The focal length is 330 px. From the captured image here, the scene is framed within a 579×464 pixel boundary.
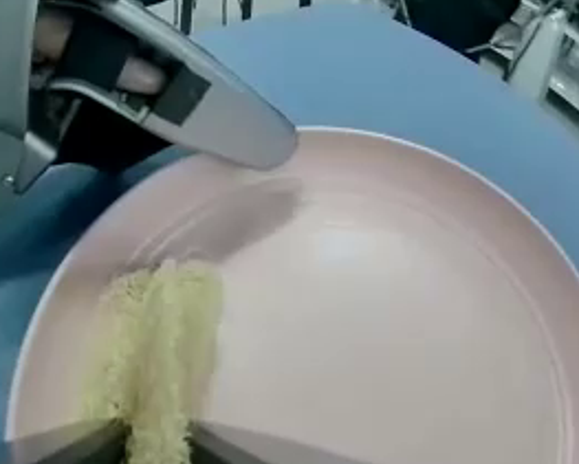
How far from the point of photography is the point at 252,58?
0.939ft

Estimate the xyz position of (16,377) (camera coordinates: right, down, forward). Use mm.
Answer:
(-82, 47, 73)

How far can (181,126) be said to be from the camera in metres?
0.116

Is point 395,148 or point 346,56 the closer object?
point 395,148

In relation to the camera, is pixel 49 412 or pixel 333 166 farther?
pixel 333 166

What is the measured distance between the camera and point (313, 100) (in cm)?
26.1

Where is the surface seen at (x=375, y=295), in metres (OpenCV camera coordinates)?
(0.041, 0.030, 0.165)

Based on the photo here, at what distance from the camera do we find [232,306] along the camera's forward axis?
0.478 feet

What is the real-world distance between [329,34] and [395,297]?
11.91 inches

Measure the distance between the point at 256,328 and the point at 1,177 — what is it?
0.126m

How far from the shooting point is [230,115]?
124 millimetres

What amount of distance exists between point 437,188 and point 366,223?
45 millimetres

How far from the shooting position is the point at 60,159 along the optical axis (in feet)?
0.456

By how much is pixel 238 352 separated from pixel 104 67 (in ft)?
0.401

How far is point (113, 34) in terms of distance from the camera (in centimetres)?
8.8

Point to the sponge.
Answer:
(157, 366)

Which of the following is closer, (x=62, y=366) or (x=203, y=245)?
(x=62, y=366)

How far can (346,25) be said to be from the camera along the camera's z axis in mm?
377
